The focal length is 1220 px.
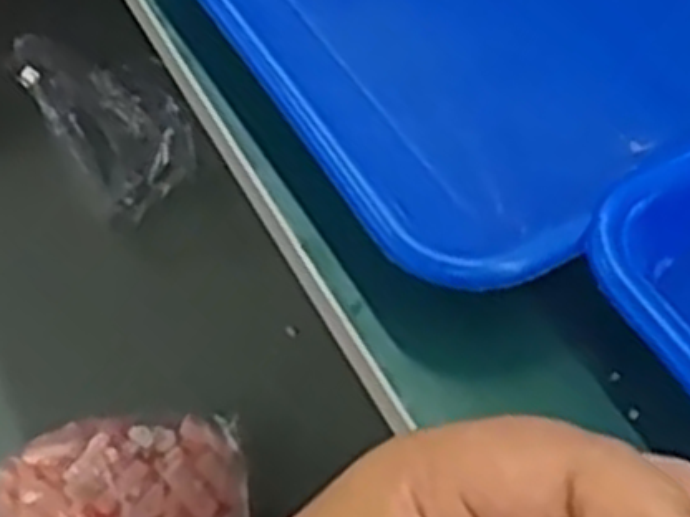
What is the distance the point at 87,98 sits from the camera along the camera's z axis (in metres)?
1.358

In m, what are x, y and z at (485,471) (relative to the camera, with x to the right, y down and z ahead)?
(0.027, 0.041, 0.239)

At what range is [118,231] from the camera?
1.378 m

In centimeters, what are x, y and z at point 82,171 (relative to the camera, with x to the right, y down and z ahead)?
(-28.4, -9.4, 130.9)

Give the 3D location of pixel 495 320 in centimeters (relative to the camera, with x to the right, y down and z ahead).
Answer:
(4.4, 1.8, 36.2)

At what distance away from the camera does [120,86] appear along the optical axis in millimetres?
1364

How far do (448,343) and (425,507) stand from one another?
11.8 centimetres

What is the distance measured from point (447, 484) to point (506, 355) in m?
0.122

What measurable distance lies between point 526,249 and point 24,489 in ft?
2.587

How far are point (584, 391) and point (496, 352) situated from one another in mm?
28

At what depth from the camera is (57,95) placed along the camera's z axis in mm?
1326

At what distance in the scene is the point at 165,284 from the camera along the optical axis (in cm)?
146.9

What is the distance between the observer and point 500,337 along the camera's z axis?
0.361m

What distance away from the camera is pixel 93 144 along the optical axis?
1362 mm

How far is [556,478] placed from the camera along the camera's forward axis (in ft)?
0.759

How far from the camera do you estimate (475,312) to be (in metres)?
0.362
